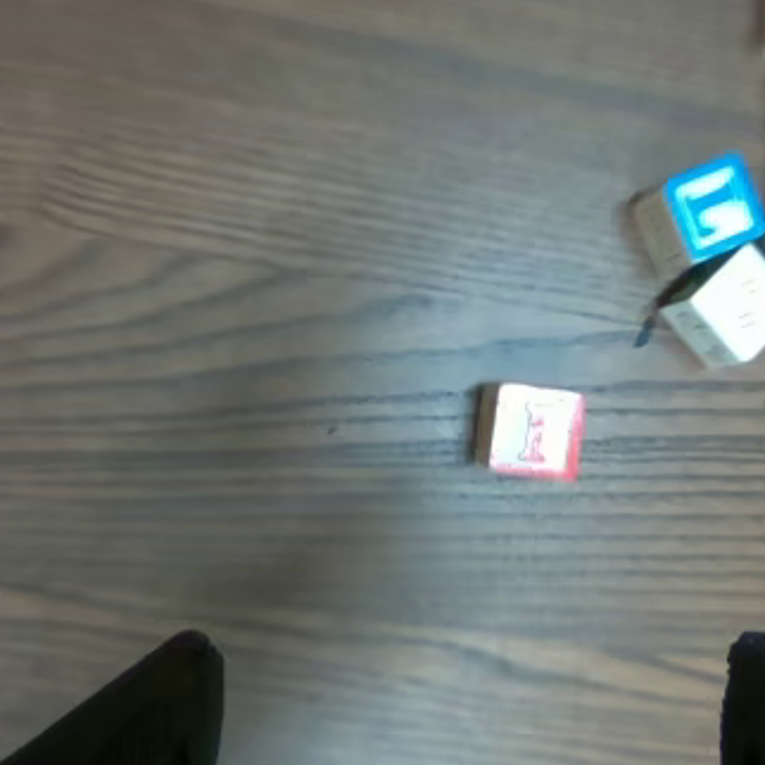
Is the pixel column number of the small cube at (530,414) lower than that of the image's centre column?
no
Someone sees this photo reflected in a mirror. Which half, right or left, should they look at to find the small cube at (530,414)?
left
